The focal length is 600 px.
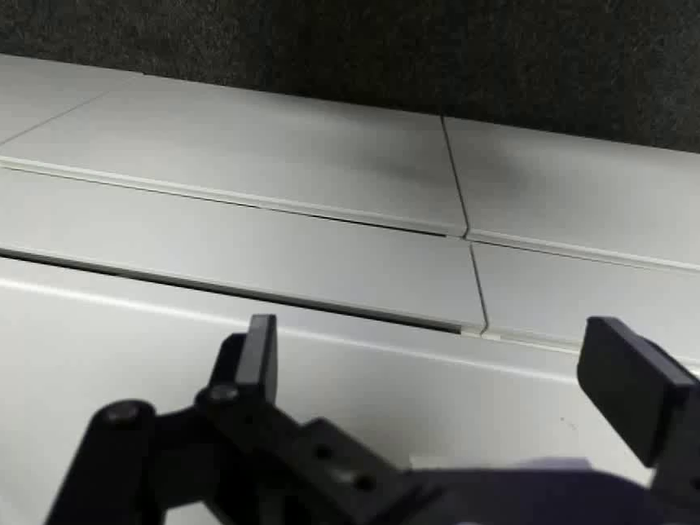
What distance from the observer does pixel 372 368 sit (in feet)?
1.475

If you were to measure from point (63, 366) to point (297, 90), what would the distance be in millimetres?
848

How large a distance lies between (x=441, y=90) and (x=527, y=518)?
1171mm

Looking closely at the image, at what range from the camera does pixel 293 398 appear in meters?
0.462

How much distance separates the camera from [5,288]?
0.456 meters

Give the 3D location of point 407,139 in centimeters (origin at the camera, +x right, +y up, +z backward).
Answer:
(9.2, 20.0, -97.9)

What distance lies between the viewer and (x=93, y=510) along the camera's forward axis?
83 millimetres

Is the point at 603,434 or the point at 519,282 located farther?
the point at 519,282

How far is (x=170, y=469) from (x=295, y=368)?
1.137ft

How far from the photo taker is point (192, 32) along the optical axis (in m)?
1.157

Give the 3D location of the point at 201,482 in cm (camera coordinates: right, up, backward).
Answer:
(-2.9, -4.3, -11.4)

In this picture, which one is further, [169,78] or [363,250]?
[169,78]

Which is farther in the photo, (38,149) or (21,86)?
(21,86)

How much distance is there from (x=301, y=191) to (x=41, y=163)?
0.297 m

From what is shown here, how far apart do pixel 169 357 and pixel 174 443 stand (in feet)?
1.223

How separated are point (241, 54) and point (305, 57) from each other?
126mm

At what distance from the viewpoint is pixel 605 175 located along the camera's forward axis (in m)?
0.937

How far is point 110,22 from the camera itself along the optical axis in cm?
115.9

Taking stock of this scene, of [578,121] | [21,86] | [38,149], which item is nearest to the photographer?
[38,149]

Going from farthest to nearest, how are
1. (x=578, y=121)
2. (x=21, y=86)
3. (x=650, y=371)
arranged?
(x=578, y=121)
(x=21, y=86)
(x=650, y=371)

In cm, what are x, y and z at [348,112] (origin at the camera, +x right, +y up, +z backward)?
(-0.4, 27.4, -109.8)

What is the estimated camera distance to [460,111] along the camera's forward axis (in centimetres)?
119.7

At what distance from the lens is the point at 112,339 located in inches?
18.23
